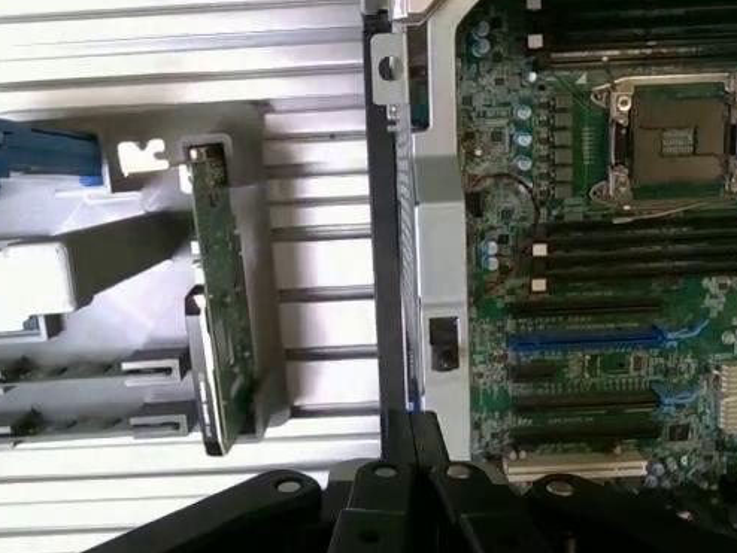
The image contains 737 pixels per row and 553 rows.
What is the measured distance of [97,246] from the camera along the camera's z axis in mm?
258

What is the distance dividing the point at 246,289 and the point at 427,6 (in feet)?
0.722

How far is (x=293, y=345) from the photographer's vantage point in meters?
0.386

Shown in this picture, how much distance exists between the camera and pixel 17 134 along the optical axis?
9.74 inches

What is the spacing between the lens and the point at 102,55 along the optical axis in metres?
0.352

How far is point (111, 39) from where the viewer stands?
350mm

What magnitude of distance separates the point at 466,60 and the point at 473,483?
283mm

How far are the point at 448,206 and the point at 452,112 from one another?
3.7 cm

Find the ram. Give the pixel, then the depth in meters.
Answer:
(69, 370), 0.371 meters

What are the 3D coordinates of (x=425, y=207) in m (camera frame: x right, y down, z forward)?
(0.019, -0.023, 0.199)

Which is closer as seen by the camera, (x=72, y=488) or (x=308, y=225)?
(x=308, y=225)

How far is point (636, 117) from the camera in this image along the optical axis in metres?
0.337

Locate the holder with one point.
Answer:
(54, 203)

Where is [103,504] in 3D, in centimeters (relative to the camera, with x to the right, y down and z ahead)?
(-18.2, 15.7, 40.5)

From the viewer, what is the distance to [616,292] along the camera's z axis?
14.12 inches

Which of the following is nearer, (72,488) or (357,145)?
(357,145)

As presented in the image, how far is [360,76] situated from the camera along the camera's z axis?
1.159ft

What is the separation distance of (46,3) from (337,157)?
200 millimetres

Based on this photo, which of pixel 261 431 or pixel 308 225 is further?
pixel 308 225
